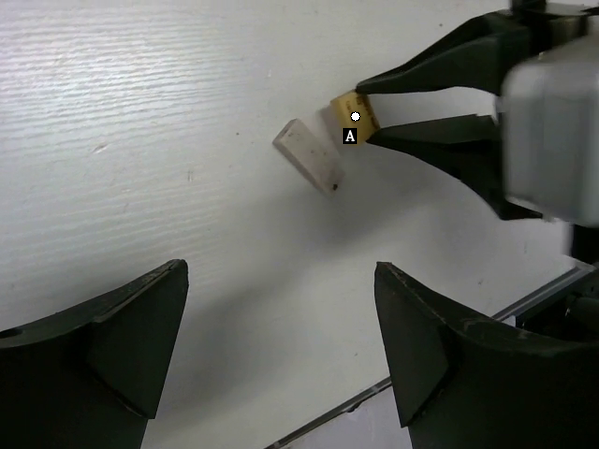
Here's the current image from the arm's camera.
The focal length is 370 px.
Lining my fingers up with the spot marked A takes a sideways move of 4.5 cm to the right.
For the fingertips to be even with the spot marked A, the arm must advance 12.5 cm.
